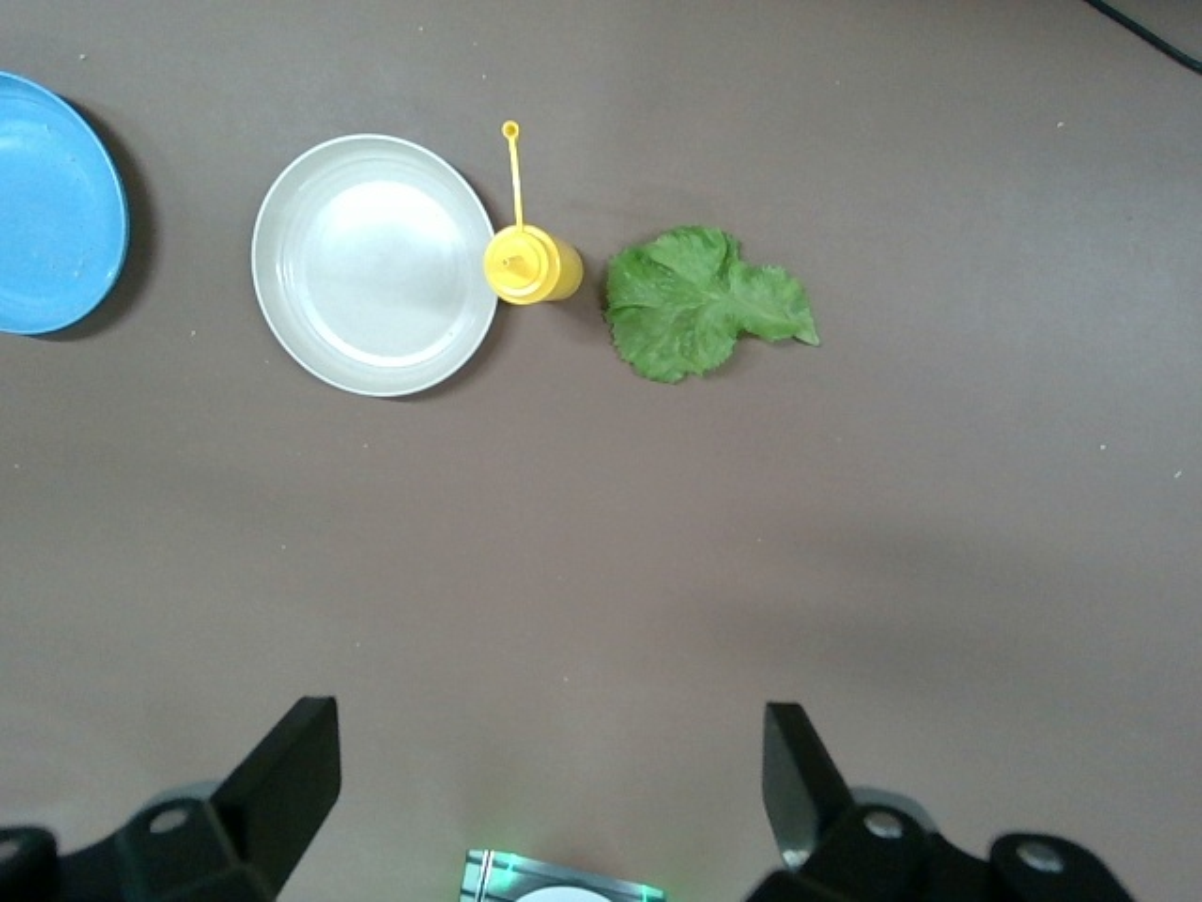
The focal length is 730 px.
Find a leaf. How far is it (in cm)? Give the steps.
Pixel: (682, 292)
Edge pixels: (609, 322), (789, 275)
Size in the image = √((789 - 609)² + (322 - 275)²) = 186 px
Real size ≈ 14.4 cm
Depth = focal length × real size / size in the image = 730 × 14.4 / 186 = 56.5 cm
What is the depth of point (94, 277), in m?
0.59
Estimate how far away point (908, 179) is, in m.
0.55
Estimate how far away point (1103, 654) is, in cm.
61.5
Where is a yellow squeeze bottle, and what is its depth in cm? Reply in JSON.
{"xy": [532, 267], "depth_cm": 43.2}
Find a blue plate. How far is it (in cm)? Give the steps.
Pixel: (64, 217)
Edge pixels: (63, 102), (63, 326)
Size in the image = 326 - 102 = 224 px
Real size ≈ 17.2 cm
Depth = focal length × real size / size in the image = 730 × 17.2 / 224 = 56.1 cm
